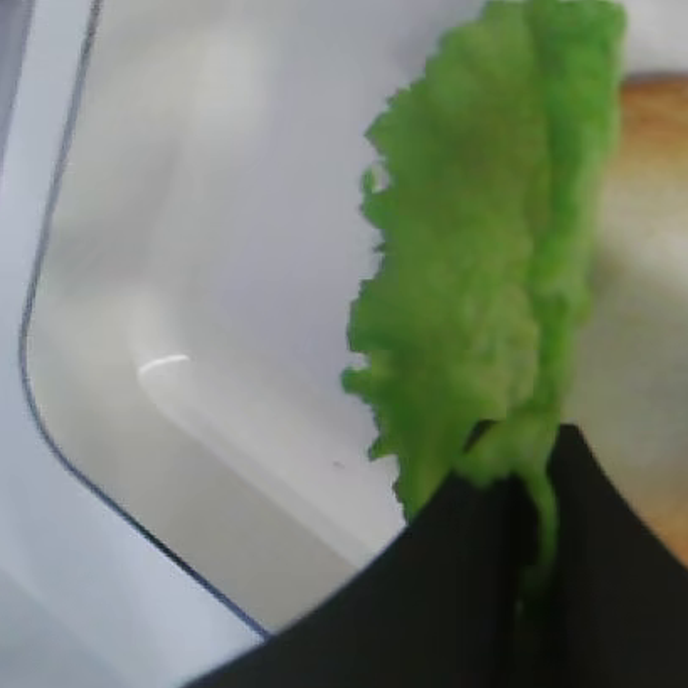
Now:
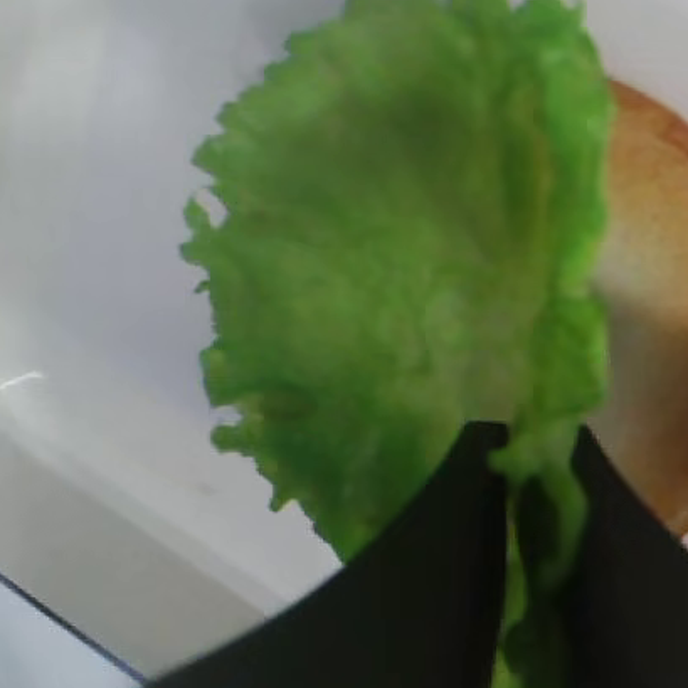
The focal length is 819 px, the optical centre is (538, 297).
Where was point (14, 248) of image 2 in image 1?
[183, 232]
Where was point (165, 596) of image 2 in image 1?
[293, 565]
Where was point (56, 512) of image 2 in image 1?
[198, 479]
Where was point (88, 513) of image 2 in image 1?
[226, 483]
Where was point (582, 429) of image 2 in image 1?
on the gripper
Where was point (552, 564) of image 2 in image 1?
on the gripper
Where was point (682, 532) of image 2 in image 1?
out of view
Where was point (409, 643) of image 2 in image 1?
on the gripper
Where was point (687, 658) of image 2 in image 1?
on the gripper
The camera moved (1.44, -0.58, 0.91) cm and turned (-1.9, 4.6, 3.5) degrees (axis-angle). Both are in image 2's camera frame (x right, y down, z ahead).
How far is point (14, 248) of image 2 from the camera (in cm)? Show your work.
Match in image 1: (183, 232)
Lens distortion: small
Corrected for the turn = (183, 232) rotated by (1.9, -4.6, -3.5) degrees = (96, 226)
Disparity in x = 96 - 14 = 82 px
Pixels from centre = 96 - 538 = -442 px
Depth = (focal length * move right - pixels from centre * move ahead) / disparity = (819 * 1.44 - (-442) * 0.91) / 82 = (1179.36 - (-402.22)) / 82 = 1581.58 / 82 = 19.3 cm
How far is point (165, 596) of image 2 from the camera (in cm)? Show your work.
Match in image 1: (293, 565)
Lens distortion: small
Corrected for the turn = (293, 565) rotated by (1.9, -4.6, -3.5) degrees = (239, 559)
Disparity in x = 239 - 165 = 74 px
Pixels from centre = 239 - 538 = -299 px
Depth = (focal length * move right - pixels from centre * move ahead) / disparity = (819 * 1.44 - (-299) * 0.91) / 74 = (1179.36 - (-272.09)) / 74 = 1451.45 / 74 = 19.6 cm
